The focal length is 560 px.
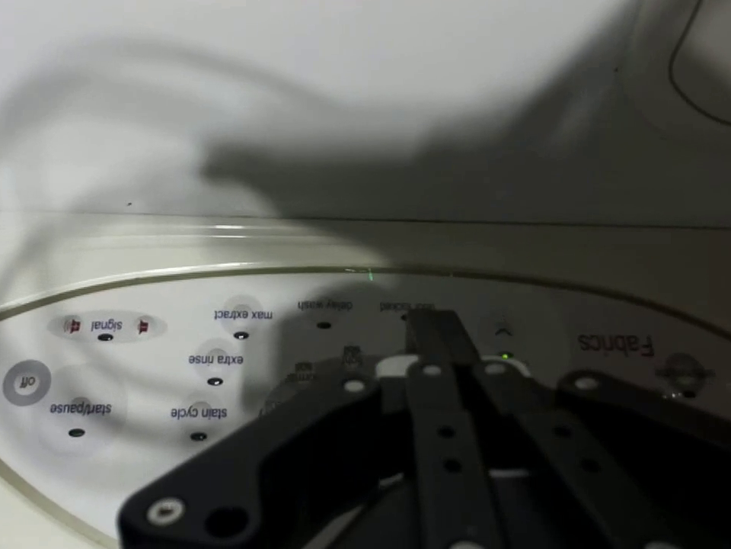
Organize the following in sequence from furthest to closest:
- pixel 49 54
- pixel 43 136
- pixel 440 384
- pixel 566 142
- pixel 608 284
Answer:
pixel 608 284 > pixel 566 142 > pixel 43 136 > pixel 49 54 > pixel 440 384

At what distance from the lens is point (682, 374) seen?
255 millimetres

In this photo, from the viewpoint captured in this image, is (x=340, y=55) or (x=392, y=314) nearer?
(x=340, y=55)

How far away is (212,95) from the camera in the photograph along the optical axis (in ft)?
0.721

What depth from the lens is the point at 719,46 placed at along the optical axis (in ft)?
0.715

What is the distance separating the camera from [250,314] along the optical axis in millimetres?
241

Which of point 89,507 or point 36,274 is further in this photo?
point 36,274

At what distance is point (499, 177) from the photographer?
25.7 cm

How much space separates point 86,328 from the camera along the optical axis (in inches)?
9.08

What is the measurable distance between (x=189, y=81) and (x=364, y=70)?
68 millimetres

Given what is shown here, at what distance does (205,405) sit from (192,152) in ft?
0.350

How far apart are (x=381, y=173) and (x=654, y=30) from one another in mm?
115

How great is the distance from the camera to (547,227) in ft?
0.913

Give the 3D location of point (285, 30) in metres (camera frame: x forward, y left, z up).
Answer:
(0.205, 0.030, 0.090)

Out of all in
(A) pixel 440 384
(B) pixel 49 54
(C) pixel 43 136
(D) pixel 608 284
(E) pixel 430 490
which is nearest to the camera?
(E) pixel 430 490

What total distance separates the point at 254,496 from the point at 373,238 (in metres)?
0.184

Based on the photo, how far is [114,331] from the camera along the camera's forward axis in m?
0.231

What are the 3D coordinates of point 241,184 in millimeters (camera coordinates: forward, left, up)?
(248, 56, 41)

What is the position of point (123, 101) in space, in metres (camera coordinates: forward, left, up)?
(0.218, 0.096, 0.069)

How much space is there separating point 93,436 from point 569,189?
0.761 feet

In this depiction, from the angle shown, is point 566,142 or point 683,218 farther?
point 683,218

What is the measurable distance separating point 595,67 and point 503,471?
18.2 cm

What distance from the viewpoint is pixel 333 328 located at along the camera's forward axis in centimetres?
24.3
